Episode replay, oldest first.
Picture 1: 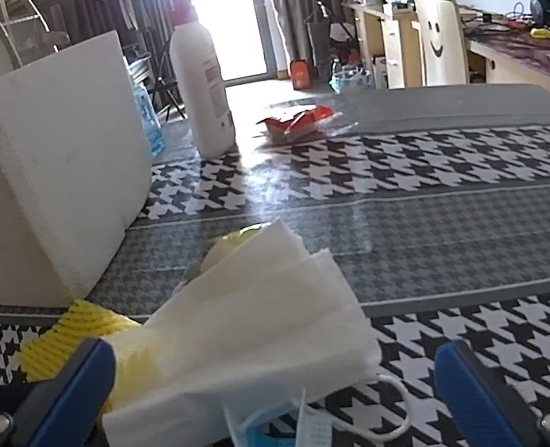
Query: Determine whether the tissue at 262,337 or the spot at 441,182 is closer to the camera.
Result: Closer: the tissue at 262,337
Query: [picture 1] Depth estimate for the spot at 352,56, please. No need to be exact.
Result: About 290cm from the camera.
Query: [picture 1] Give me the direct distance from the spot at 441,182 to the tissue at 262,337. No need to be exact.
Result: 21cm or so.
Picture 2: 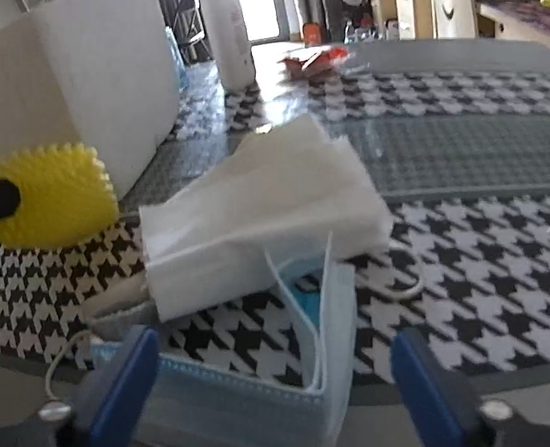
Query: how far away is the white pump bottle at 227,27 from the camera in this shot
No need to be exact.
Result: 39cm, roughly.
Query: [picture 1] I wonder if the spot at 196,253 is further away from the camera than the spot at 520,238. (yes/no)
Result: Yes
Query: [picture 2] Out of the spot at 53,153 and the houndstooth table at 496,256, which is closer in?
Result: The spot at 53,153 is the nearer one.
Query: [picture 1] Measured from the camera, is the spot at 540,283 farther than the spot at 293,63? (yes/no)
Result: No
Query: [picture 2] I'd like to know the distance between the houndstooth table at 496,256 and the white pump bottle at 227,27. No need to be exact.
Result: I get 36cm.
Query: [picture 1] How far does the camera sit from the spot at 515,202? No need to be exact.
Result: I'd estimate 25cm.
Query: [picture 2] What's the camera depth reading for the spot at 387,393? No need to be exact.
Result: Maybe 14cm.
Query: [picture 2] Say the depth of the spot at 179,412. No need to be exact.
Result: I'd say 12cm.
